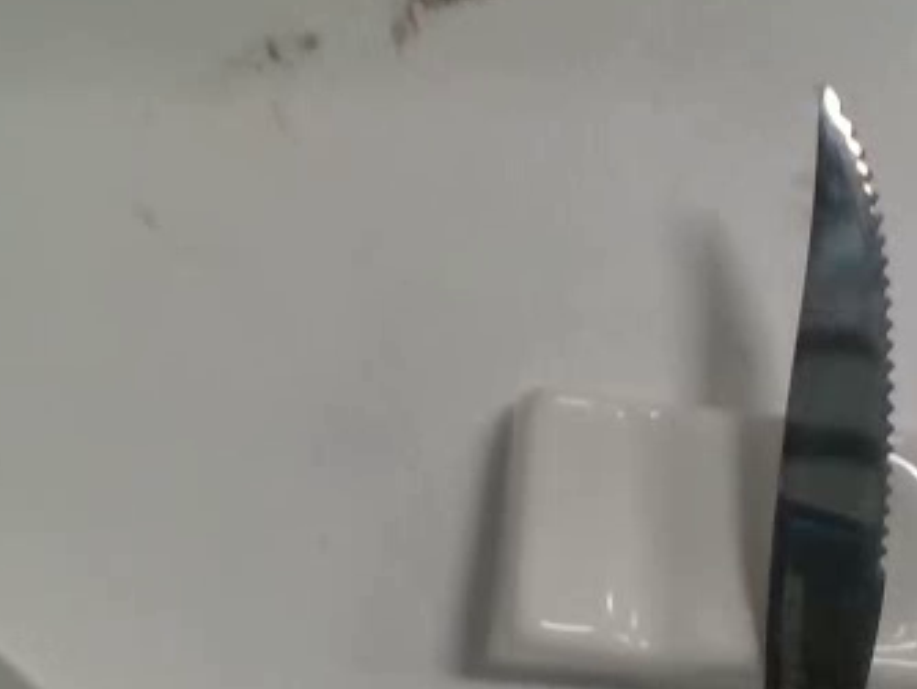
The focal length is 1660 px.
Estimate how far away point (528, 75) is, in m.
0.27
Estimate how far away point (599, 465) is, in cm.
24.4
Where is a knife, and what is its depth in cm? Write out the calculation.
Position in the image: (830, 528)
Edge pixels: (767, 602), (879, 611)
Apparent size = sqrt((879 - 767)^2 + (611 - 602)^2) = 112 px
Actual size ≈ 1.6 cm
Distance from the camera = focal length * actual size / apparent size = 1660 * 1.6 / 112 = 23.7 cm
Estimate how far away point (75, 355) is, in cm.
24.9
